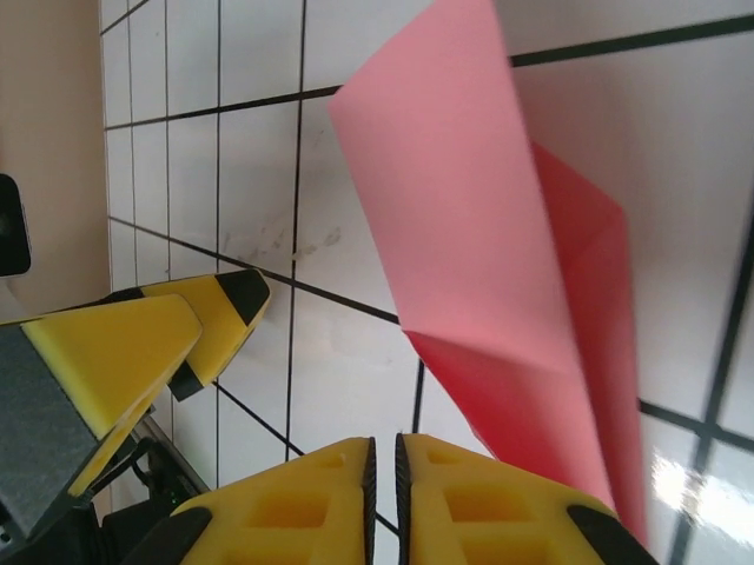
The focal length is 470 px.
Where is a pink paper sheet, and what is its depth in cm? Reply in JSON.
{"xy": [430, 128], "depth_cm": 13.7}
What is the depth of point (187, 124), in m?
0.354
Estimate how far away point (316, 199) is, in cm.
24.1
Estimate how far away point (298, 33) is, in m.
0.239
